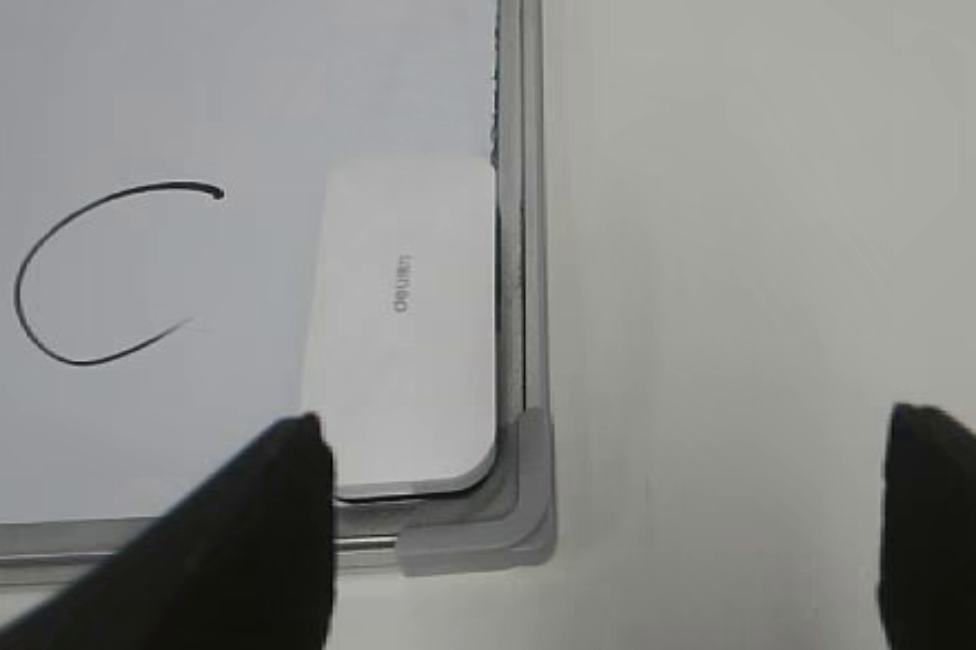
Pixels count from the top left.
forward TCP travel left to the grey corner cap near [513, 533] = 17.2 cm.
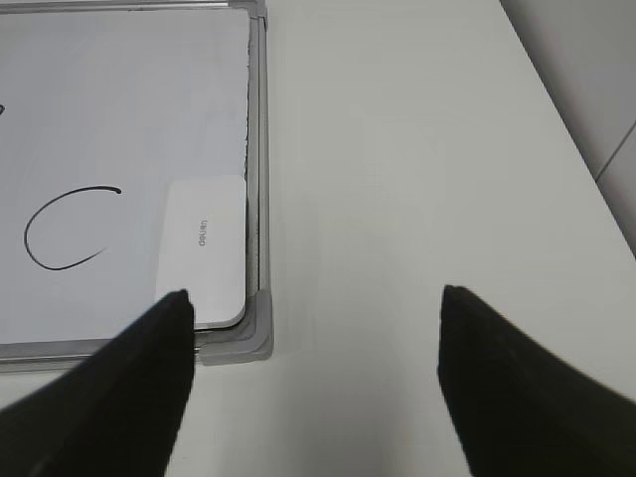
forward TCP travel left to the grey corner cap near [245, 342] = 17.0 cm.
